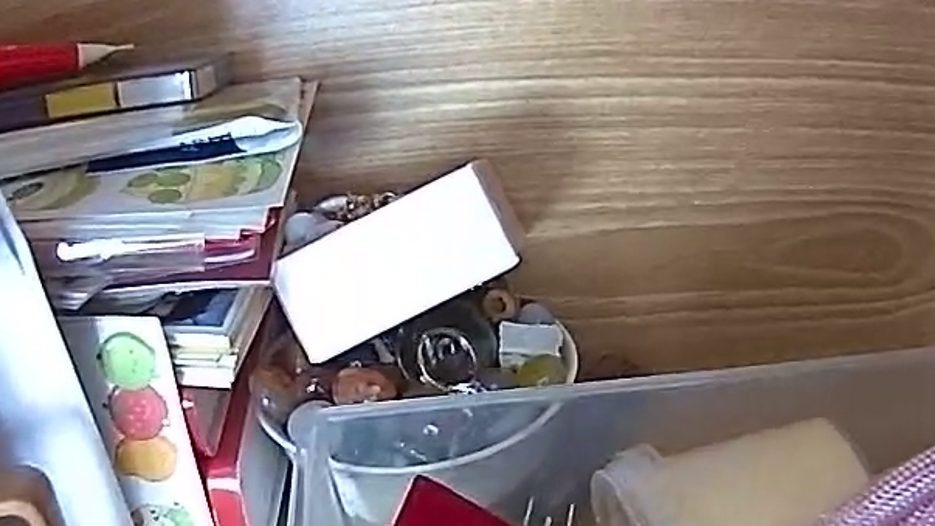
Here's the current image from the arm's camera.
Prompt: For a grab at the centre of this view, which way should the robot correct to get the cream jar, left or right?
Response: right

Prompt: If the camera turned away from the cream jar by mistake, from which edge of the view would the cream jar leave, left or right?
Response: right

